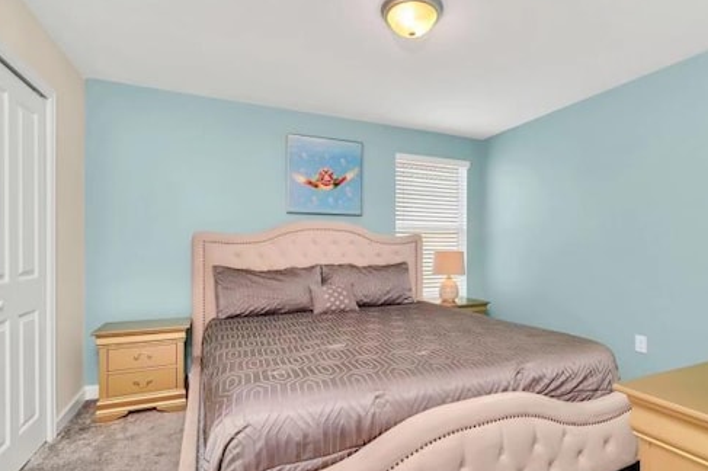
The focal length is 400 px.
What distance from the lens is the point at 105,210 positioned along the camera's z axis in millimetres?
3183

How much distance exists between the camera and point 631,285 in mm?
2768

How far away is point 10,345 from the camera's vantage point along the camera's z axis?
2.04 m

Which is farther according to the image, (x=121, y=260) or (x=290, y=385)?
(x=121, y=260)

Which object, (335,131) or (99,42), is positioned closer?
(99,42)

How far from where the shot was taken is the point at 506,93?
10.3 ft

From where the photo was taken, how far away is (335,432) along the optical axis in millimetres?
1283

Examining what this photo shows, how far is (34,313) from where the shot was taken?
229 centimetres

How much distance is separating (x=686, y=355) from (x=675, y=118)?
158 cm

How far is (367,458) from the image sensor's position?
1.25 m

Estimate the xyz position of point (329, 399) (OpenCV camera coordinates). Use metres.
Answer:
(-0.08, 0.56, 1.33)

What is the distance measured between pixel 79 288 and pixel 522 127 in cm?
398

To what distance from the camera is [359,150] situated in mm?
3881

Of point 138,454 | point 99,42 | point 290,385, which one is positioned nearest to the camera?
point 290,385

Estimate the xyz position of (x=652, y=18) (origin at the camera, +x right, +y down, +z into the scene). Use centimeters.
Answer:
(161, -116, 207)

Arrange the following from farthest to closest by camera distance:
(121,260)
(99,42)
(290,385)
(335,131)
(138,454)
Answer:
(335,131) → (121,260) → (99,42) → (138,454) → (290,385)

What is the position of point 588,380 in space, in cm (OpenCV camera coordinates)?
(109, 67, 171)

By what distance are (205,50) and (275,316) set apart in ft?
5.82

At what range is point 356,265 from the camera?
12.0ft

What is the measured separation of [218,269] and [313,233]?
33.8 inches

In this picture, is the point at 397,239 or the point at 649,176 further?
the point at 397,239

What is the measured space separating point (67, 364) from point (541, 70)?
3.71m

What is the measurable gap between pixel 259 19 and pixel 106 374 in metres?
2.38
